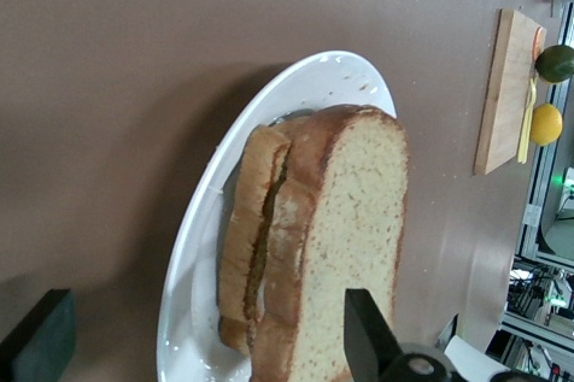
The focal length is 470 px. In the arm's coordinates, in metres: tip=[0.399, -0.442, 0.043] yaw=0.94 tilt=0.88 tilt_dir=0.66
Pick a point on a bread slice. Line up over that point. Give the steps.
Bread slice: at (340, 201)
Spot straight below the gripper: (124, 251)
Error right in the image ≈ 0.072 m
Error up in the image ≈ 0.013 m
Image right, in the arm's axes = (cos(yaw), sin(yaw)) = (cos(0.94), sin(0.94)) = (0.590, 0.808)
Image up, in the arm's axes = (-sin(yaw), cos(yaw)) = (-0.808, 0.590)
Move = error right * image right + error up * image up = 0.072 * (0.590, 0.808) + 0.013 * (-0.808, 0.590) = (0.032, 0.066) m
New position = tip + move = (0.399, -0.442) + (0.032, 0.066) = (0.431, -0.376) m
Length of the move = sqrt(0.032^2 + 0.066^2) = 0.073 m
Lined up already (within 0.02 m)? 0.073 >= 0.02, so no
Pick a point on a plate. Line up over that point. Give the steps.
Plate: at (201, 374)
Spot straight below the gripper: (124, 251)
Error right in the image ≈ 0.027 m
Error up in the image ≈ -0.077 m
Image right, in the arm's axes = (cos(yaw), sin(yaw)) = (cos(0.94), sin(0.94)) = (0.590, 0.808)
Image up, in the arm's axes = (-sin(yaw), cos(yaw)) = (-0.808, 0.590)
Move = error right * image right + error up * image up = 0.027 * (0.590, 0.808) + (-0.077) * (-0.808, 0.590) = (0.078, -0.024) m
New position = tip + move = (0.399, -0.442) + (0.078, -0.024) = (0.477, -0.466) m
Length of the move = sqrt(0.078^2 + (-0.024)^2) = 0.082 m
Lined up already (within 0.02 m)? 0.082 >= 0.02, so no
